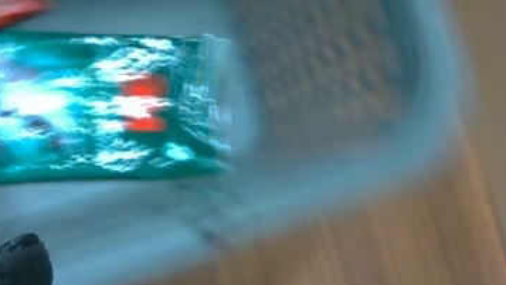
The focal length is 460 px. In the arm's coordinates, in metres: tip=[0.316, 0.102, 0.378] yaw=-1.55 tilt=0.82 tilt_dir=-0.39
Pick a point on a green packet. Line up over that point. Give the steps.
Green packet: at (84, 105)
Spot straight below the gripper: (175, 241)
Error right in the picture ≈ -0.052 m
Error up in the picture ≈ 0.112 m
Picture right, in the arm's axes = (cos(yaw), sin(yaw)) = (cos(-1.55), sin(-1.55)) = (0.021, -1.000)
Picture up, in the arm's axes = (-sin(yaw), cos(yaw)) = (1.000, 0.021)
Move = error right × picture right + error up × picture up = -0.052 × (0.021, -1.000) + 0.112 × (1.000, 0.021) = (0.111, 0.054) m
Target = tip + move = (0.316, 0.102) + (0.111, 0.054) = (0.427, 0.156) m
Length of the move = √(0.111² + 0.054²) = 0.123 m
Already lined up (within 0.02 m)? 0.123 ≥ 0.02, so no
